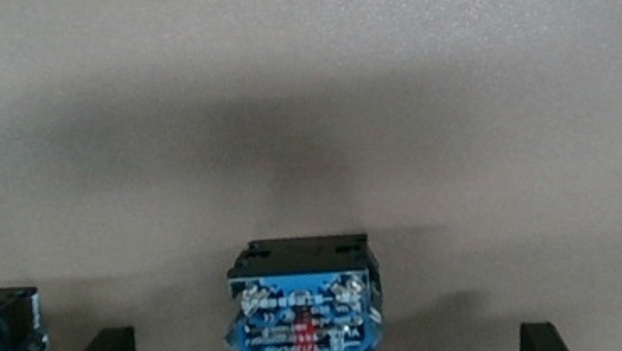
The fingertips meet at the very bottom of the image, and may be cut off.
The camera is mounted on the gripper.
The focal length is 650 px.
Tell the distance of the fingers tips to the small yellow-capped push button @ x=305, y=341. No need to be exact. 10 millimetres
